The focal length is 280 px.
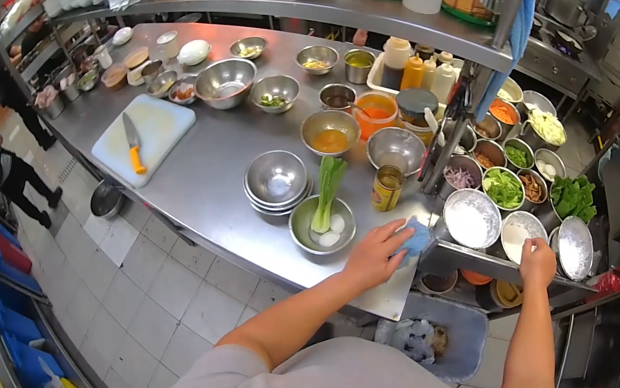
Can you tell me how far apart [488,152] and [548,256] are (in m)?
0.443

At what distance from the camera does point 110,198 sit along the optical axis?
1862mm

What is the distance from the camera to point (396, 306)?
62.0cm

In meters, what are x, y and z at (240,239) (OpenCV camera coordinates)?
(-0.186, 0.122, 0.730)

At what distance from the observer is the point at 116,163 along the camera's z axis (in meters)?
0.856

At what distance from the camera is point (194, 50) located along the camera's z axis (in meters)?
1.149

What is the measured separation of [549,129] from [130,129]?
1549 millimetres

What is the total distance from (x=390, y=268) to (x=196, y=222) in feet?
1.805

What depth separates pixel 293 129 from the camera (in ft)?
2.991

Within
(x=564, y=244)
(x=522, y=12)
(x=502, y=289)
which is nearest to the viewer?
(x=522, y=12)

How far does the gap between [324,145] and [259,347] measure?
606 mm

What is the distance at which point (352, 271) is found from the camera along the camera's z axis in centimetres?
48.0

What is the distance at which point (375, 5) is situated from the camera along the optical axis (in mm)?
450

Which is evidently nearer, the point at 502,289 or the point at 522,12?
the point at 522,12

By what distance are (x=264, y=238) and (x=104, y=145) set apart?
0.811 metres

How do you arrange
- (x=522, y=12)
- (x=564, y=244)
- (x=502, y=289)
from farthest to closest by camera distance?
1. (x=502, y=289)
2. (x=564, y=244)
3. (x=522, y=12)

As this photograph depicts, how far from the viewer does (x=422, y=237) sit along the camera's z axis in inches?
19.85

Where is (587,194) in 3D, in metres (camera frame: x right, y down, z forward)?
(0.796, 0.027, 0.522)

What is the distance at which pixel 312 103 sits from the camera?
3.270 ft

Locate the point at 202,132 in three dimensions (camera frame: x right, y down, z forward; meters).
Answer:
(-0.389, -0.210, 0.942)

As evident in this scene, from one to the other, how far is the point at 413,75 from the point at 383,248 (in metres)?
0.615

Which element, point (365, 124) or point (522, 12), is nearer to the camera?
point (522, 12)
